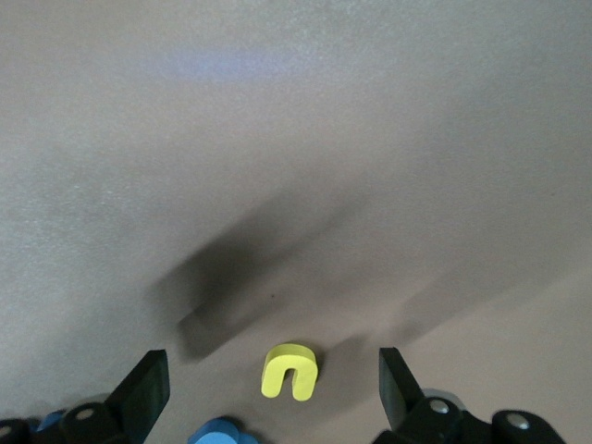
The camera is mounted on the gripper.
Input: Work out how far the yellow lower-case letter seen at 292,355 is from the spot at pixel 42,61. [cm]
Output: 14.4 centimetres
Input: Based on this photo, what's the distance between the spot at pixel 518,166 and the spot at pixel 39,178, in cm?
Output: 18.5 centimetres
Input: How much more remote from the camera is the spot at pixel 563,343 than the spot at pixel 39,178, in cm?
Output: 4.6 centimetres
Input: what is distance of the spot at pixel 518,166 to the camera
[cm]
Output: 14.5 centimetres
